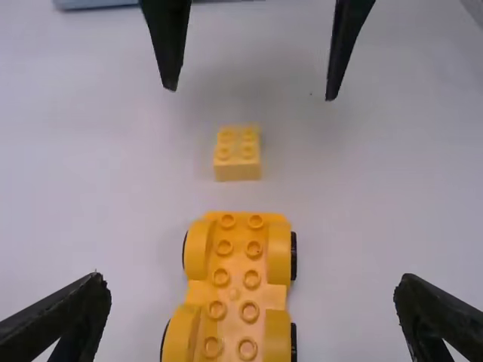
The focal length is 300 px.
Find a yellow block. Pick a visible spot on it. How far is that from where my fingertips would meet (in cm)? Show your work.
Where the fingertips would meet: pixel (249, 290), depth ≈ 9.5 cm
Yellow block: pixel (238, 154), depth ≈ 20.2 cm
Ahead = object depth − fingertip depth = 20.2 − 9.5 = 10.7 cm
Right of the fingertips ≈ -0.7 cm
Down from the fingertips ≈ -5.4 cm
Total distance = √(ahead² + right² + down²) = √(10.7² + (-0.7)² + (-5.4)²) = 12.0 cm
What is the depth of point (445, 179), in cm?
19.8
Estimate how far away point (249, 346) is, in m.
0.132
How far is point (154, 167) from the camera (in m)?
0.227
